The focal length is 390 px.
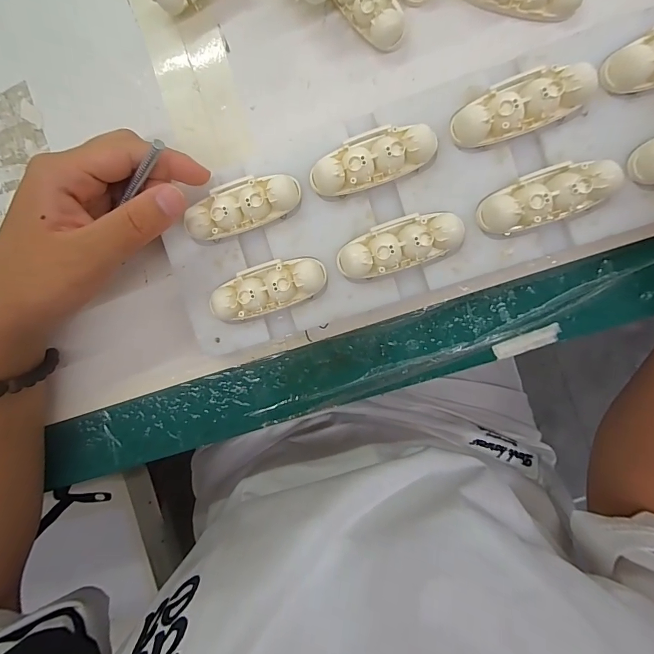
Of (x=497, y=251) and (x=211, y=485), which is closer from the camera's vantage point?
(x=497, y=251)

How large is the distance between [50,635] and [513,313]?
33.4 centimetres

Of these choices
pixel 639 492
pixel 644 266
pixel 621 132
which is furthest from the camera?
pixel 639 492

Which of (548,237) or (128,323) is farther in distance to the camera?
(128,323)

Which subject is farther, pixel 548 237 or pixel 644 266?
pixel 644 266

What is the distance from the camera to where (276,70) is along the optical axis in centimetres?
21.1

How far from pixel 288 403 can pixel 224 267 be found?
92mm

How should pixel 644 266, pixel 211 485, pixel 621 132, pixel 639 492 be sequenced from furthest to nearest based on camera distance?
pixel 211 485, pixel 639 492, pixel 644 266, pixel 621 132

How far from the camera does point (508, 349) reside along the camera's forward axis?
238 mm

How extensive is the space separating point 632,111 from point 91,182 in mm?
265

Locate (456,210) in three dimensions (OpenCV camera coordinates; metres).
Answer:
(0.066, -0.062, 0.206)

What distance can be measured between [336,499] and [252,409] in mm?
77

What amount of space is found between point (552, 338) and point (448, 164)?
4.56 inches

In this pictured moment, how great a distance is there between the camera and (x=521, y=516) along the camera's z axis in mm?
290

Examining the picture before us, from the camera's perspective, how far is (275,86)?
212mm

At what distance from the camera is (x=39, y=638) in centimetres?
23.2

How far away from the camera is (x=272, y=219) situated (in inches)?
8.11

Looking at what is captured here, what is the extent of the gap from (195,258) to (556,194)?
187 millimetres

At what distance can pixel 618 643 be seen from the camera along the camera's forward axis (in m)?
0.190

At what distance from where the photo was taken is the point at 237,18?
0.204m

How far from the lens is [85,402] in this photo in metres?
0.250

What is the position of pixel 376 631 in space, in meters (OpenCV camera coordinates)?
(0.020, 0.138, 0.198)

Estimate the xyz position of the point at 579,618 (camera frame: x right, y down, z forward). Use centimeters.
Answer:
(10.6, 12.4, 19.6)
